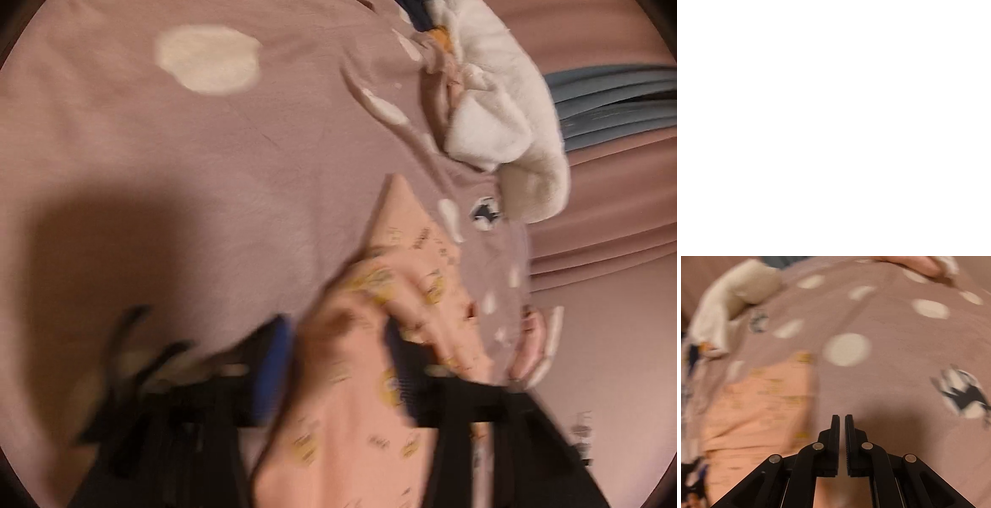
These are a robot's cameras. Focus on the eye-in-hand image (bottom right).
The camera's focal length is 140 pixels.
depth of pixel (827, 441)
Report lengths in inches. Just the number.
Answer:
3.2
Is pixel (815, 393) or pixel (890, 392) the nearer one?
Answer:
pixel (890, 392)
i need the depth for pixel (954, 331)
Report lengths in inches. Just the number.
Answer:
6.5
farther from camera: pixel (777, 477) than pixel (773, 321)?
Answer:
no
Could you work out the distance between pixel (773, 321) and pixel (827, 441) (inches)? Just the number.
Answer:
14.2
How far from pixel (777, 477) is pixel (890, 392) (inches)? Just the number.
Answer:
5.8
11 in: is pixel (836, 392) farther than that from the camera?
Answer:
no
